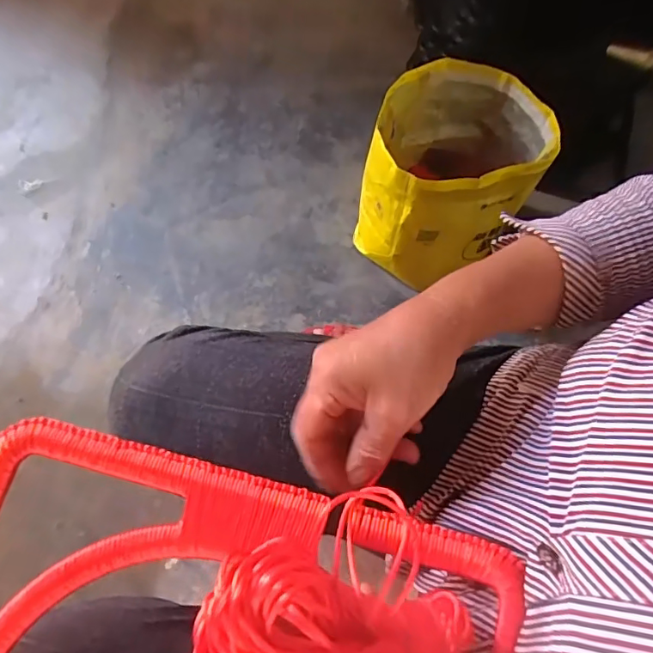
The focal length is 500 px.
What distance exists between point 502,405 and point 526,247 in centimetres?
11.1

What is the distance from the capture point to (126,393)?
407mm

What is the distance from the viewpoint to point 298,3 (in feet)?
3.461

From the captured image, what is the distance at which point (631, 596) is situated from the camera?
210 mm

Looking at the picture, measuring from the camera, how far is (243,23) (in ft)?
3.442

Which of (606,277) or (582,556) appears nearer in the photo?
(582,556)

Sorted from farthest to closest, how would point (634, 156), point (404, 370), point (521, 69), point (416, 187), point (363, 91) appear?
point (363, 91) → point (634, 156) → point (521, 69) → point (416, 187) → point (404, 370)

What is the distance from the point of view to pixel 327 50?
1023 mm

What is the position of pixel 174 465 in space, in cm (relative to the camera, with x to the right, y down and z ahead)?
(-9.1, 8.3, 30.0)

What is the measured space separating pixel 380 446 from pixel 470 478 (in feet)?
0.272

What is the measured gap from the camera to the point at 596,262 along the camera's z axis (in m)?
0.327

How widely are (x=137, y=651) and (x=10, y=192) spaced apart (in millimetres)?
879

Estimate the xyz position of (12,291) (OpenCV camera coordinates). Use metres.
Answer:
(-0.525, -0.058, 0.839)

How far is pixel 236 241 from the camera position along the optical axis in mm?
887

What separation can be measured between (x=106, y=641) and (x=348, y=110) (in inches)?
37.49

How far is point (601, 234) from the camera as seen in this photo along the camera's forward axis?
33.0 centimetres

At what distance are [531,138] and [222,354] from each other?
0.577 metres

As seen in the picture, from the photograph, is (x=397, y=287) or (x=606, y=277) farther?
(x=397, y=287)

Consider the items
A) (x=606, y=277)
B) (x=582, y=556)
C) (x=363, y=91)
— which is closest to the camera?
(x=582, y=556)

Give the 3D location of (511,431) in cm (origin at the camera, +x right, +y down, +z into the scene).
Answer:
(12.5, 7.1, 34.0)

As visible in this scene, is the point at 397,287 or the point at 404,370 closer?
the point at 404,370

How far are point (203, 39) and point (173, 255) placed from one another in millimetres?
524

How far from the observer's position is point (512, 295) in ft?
1.080
